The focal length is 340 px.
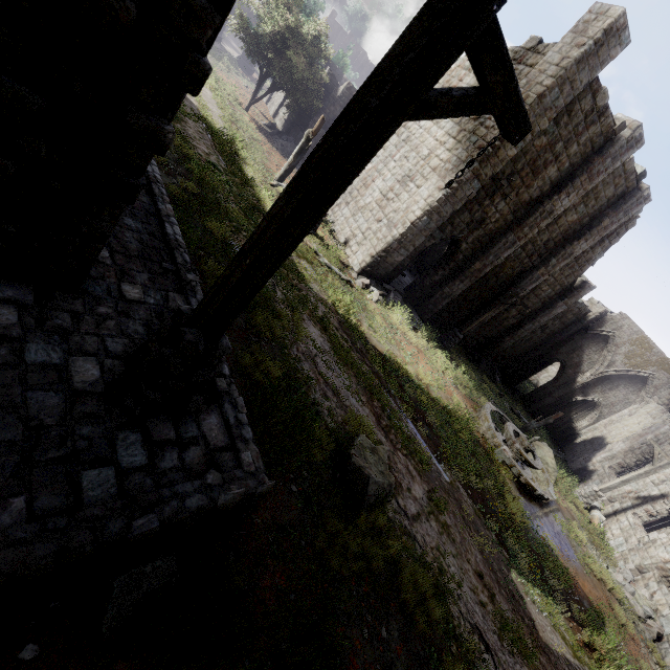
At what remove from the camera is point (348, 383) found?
8.74 meters

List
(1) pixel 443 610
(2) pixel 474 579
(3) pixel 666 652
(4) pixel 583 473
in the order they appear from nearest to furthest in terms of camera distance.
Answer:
(1) pixel 443 610 → (2) pixel 474 579 → (3) pixel 666 652 → (4) pixel 583 473

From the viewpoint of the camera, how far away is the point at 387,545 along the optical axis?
19.5ft

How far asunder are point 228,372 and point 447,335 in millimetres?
16106

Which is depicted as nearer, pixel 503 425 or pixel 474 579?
pixel 474 579

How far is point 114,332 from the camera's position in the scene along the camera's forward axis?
4.27 meters

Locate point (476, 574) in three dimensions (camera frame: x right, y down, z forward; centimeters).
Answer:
(307, 518, 725)

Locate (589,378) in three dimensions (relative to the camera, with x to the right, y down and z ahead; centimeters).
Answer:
(2018, 344, 2652)

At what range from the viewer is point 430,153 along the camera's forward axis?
1551 cm

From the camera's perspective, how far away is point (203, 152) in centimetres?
1283

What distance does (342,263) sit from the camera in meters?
15.6

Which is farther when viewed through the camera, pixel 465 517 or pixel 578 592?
pixel 578 592

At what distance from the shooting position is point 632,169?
1599cm

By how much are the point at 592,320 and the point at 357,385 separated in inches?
1001

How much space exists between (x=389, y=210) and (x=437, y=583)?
14.6m

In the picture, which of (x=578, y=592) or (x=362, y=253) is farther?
(x=362, y=253)

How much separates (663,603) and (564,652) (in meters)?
9.44

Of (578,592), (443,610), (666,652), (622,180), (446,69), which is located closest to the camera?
(446,69)

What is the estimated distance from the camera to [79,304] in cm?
418

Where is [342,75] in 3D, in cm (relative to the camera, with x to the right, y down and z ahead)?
(82, -2702, 3494)

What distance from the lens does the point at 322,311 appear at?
10648mm

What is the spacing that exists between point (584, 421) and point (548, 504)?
18634mm

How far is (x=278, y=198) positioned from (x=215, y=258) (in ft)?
20.3
